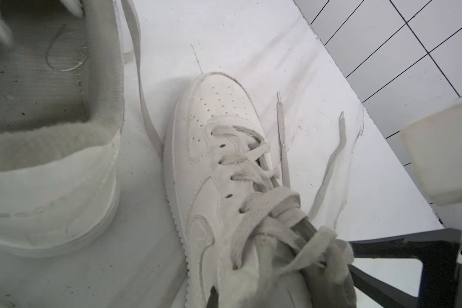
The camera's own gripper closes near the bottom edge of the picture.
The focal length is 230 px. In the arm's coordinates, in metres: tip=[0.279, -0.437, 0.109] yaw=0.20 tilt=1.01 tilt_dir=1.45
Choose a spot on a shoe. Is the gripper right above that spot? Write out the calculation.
Shoe: at (235, 213)
Going straight down, the gripper lands at: (223, 304)
Error right in the picture ≈ 0.005 m
Error up in the picture ≈ 0.037 m
Picture right, in the arm's axes = (cos(yaw), sin(yaw)) = (cos(0.20), sin(0.20)) = (0.980, 0.199)
Picture up, in the arm's axes = (-sin(yaw), cos(yaw)) = (-0.199, 0.980)
Move = error right × picture right + error up × picture up = 0.005 × (0.980, 0.199) + 0.037 × (-0.199, 0.980) = (-0.002, 0.037) m
Target = tip + move = (0.279, -0.437) + (-0.002, 0.037) = (0.277, -0.400) m
Distance to move = √((-0.002)² + 0.037²) = 0.037 m
Lined up (within 0.02 m)? 0.037 ≥ 0.02, so no
